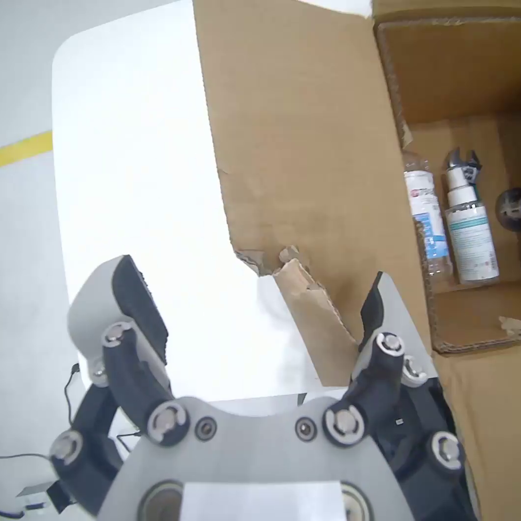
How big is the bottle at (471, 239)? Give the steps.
Real size ≈ 15.3 cm
Edge pixels: (455, 161), (480, 283)
Size in pixels = √((480 - 455)² + (283 - 161)²) = 125 px
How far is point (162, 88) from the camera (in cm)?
33.0
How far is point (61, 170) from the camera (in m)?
0.348
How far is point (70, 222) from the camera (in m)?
0.347
